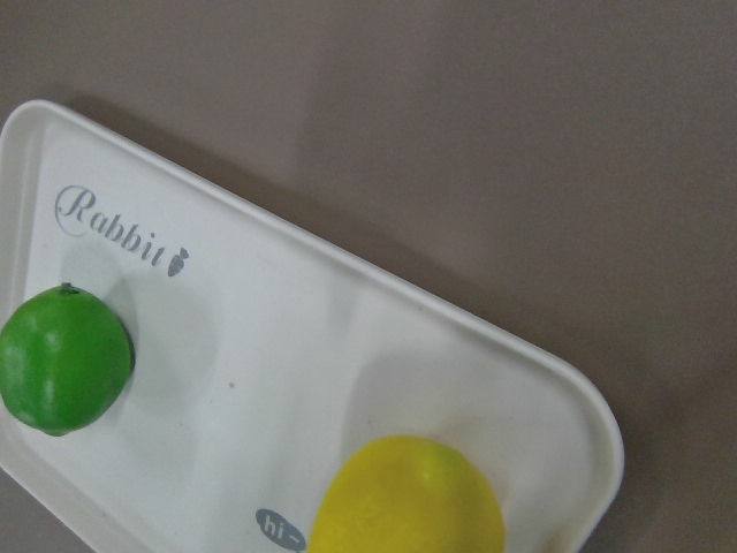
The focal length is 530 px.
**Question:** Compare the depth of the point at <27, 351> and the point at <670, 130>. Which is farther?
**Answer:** the point at <27, 351>

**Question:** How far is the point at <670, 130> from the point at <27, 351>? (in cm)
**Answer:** approximately 26.0 cm

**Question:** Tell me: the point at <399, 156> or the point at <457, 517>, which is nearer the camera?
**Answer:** the point at <457, 517>

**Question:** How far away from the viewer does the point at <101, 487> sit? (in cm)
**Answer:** approximately 30.0 cm

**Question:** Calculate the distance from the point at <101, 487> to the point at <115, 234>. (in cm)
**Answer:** approximately 15.0 cm

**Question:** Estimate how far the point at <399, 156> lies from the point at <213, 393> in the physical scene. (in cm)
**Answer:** approximately 14.1 cm

